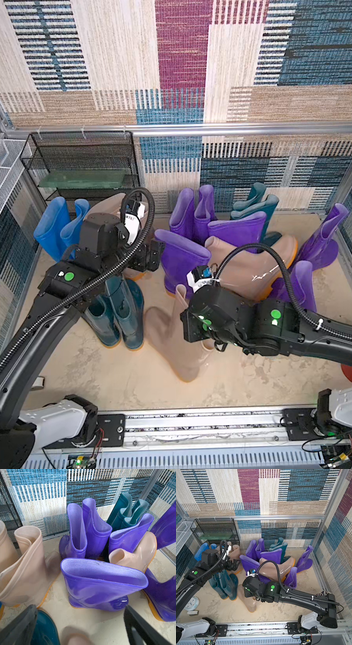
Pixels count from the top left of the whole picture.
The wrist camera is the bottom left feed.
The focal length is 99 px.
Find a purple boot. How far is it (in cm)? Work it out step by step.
Location: (99, 585)
Edge pixels: (64, 579), (140, 589)
Apparent span = sqrt((140 - 64)^2 + (589 - 579)^2) = 77 px
Physical span: about 14.7 cm
Depth = focal length * physical span / apparent span = 99 * 14.7 / 77 = 18.9 cm
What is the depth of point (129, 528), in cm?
28.1
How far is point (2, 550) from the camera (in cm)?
22.7
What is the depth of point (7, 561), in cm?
24.7
